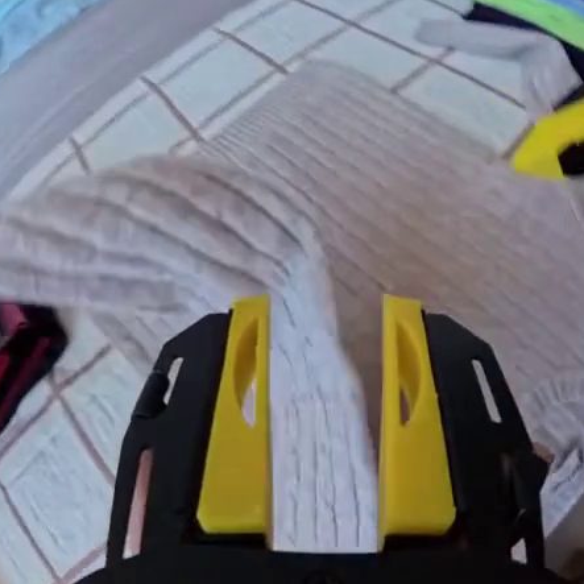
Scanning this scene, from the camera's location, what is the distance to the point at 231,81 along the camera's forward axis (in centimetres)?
59.2

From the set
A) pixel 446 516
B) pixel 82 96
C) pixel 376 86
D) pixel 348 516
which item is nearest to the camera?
pixel 446 516

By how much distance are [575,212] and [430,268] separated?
0.21m

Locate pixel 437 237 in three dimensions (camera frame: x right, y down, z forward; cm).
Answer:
(16.1, -6.1, 39.0)

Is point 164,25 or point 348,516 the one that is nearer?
point 348,516

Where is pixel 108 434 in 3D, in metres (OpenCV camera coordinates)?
(-0.218, 0.166, 0.387)

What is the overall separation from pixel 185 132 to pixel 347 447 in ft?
1.70

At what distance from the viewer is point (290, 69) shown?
57.2 centimetres

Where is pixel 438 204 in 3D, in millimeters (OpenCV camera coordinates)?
(170, -103, 405)

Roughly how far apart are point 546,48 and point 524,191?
30.3 centimetres

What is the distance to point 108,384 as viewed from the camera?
41.1 cm

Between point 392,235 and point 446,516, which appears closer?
point 446,516

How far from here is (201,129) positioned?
55.0 centimetres

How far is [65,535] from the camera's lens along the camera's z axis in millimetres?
352

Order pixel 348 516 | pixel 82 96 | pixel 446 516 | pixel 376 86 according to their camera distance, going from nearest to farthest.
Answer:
pixel 446 516 → pixel 348 516 → pixel 376 86 → pixel 82 96

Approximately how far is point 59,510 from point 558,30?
1011 mm

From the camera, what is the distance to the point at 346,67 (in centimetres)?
54.3

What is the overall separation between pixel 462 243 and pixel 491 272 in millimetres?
46

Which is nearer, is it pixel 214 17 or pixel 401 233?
pixel 401 233

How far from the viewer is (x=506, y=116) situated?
44.9 centimetres

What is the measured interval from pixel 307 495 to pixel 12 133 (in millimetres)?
1027

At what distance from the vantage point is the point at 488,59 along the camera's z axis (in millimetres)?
504

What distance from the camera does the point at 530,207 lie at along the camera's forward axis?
380 mm
